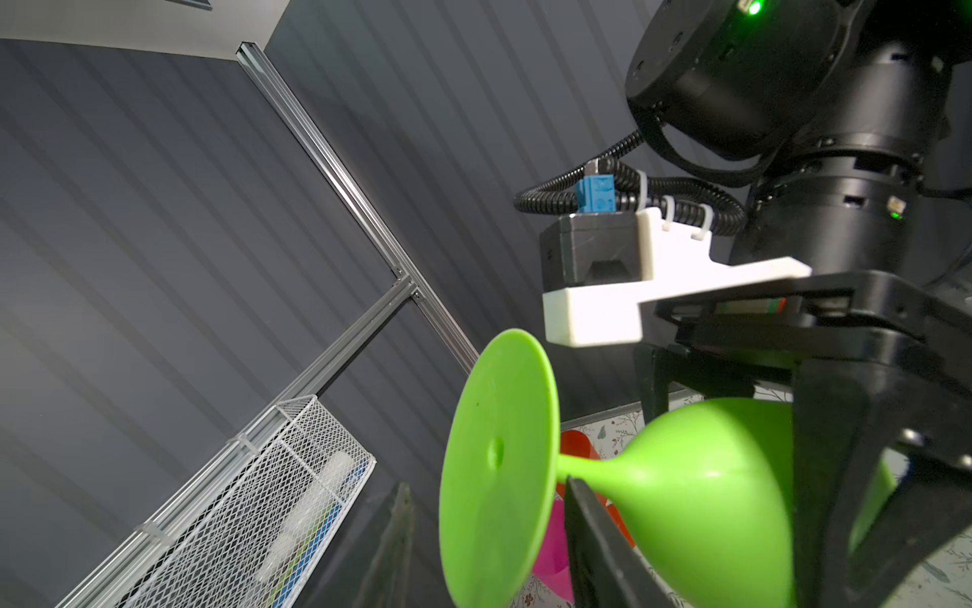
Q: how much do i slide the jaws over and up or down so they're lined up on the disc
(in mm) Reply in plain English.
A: Needs 9 mm right and 2 mm up to point at the disc.
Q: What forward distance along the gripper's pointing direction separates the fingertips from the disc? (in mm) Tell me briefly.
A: Approximately 14 mm.
